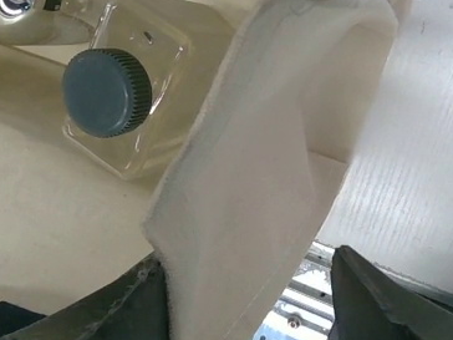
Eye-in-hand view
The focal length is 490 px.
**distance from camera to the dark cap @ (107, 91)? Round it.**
about 19cm

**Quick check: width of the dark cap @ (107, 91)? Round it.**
about 4cm

